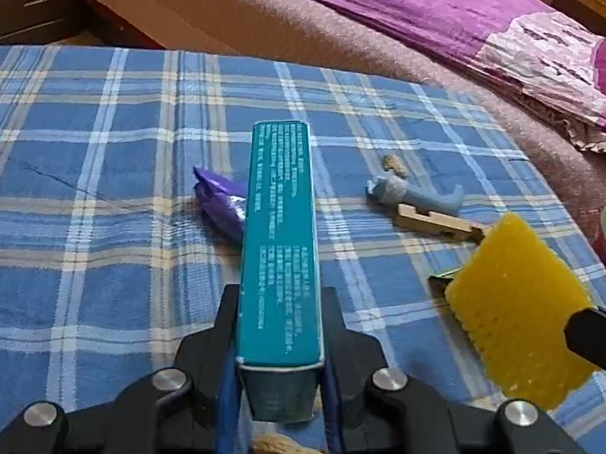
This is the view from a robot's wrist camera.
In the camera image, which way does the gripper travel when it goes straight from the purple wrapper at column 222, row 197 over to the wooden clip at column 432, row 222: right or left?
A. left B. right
B.
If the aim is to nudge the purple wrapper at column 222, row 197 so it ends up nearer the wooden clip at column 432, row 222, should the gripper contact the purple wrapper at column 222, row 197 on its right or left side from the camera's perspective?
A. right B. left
B.
